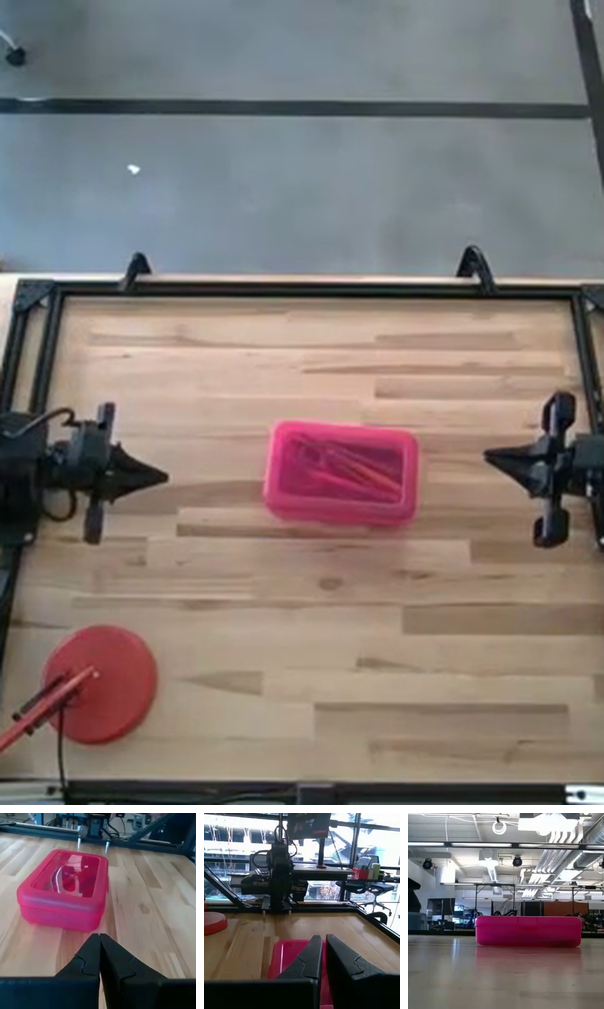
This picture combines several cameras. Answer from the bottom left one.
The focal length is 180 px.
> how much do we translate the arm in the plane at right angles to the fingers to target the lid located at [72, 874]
left: 3.9 centimetres, then up: 0.1 centimetres
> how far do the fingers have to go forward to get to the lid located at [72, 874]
29.8 centimetres
